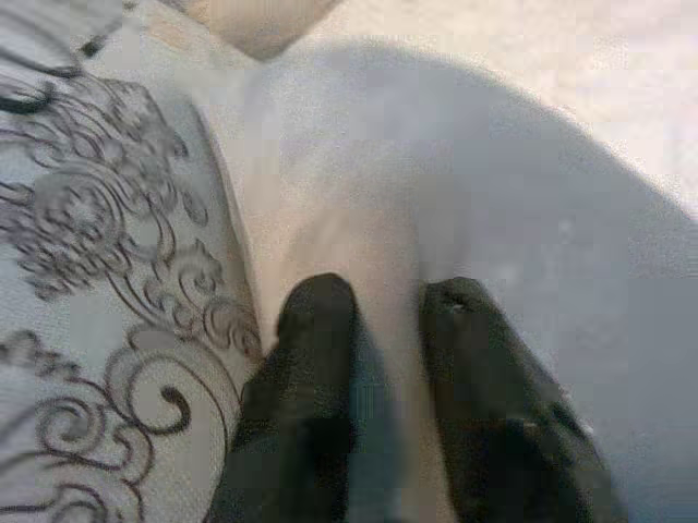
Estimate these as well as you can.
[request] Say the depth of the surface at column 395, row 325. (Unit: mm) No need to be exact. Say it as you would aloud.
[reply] Ninety-two millimetres.
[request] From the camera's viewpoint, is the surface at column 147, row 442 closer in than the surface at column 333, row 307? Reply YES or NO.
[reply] NO.
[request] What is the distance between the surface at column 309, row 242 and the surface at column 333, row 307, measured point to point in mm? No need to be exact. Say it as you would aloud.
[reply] Sixty millimetres.
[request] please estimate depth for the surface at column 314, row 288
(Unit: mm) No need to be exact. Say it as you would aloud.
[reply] Eighty-three millimetres.
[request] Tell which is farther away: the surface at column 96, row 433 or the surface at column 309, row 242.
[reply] The surface at column 309, row 242.
